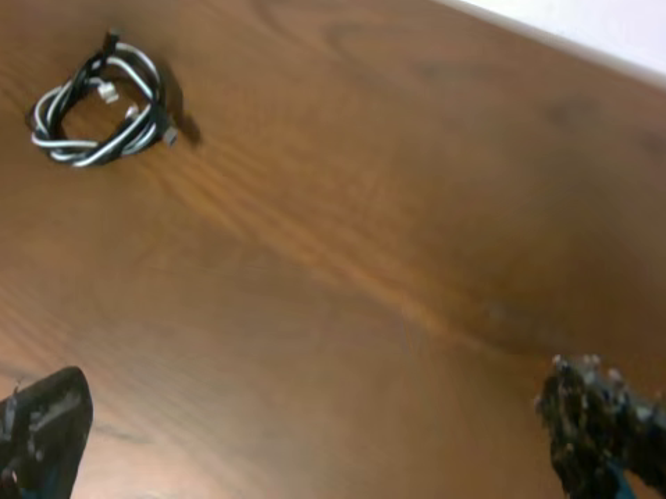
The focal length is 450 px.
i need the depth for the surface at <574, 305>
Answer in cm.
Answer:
38.8 centimetres.
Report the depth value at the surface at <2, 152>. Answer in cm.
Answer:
42.2 centimetres.
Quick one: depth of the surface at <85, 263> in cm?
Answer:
38.6 centimetres.
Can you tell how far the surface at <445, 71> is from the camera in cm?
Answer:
47.2 centimetres.
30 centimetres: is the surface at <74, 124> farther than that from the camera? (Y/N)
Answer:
Y.
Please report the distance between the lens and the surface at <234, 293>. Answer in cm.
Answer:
38.1 centimetres.
